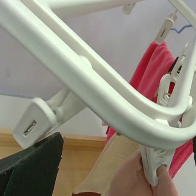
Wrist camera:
side offset the clip at (x=155, y=165): right: 19mm
